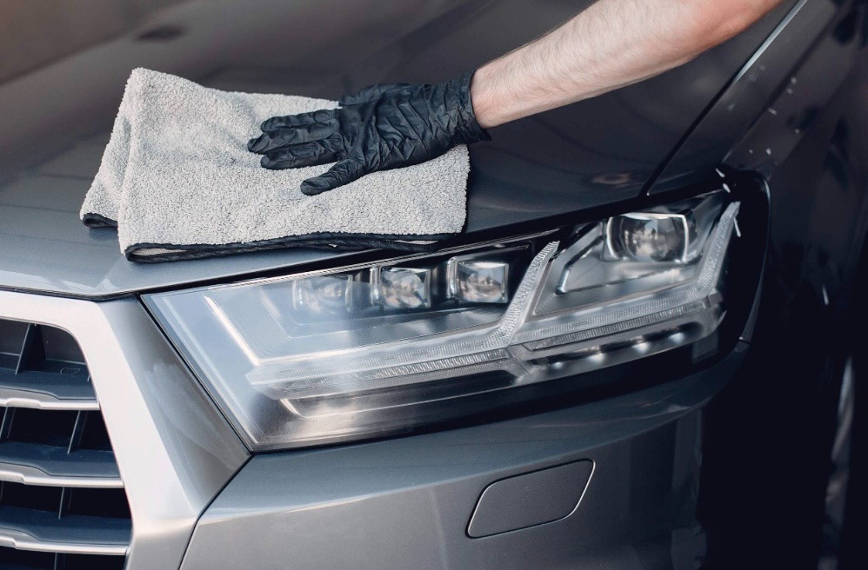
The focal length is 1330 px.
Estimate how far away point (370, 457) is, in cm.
111.9
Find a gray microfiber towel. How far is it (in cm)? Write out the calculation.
Position in the image: (239, 198)
Edges: (101, 162), (464, 214)
Span in pixels = sqrt((464 - 101)^2 + (214 - 162)^2) = 367 px
True span: about 33.2 cm
Depth = focal length * true span / span in pixels = 1330 * 33.2 / 367 = 120.3 cm
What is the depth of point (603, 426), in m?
1.132
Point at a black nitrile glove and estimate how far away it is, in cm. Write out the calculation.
Position in the image: (372, 132)
Edges: (249, 149), (471, 109)
Span in pixels = sqrt((471 - 249)^2 + (149 - 109)^2) = 226 px
True span: about 22.2 cm
Depth = focal length * true span / span in pixels = 1330 * 22.2 / 226 = 130.6 cm
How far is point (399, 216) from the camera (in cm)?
115.6
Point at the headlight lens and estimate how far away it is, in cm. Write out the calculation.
Position in the image: (448, 322)
Edges: (200, 374), (721, 265)
Span in pixels = sqrt((721 - 200)^2 + (374 - 265)^2) = 532 px
True span: about 46.1 cm
Depth = focal length * true span / span in pixels = 1330 * 46.1 / 532 = 115.2 cm
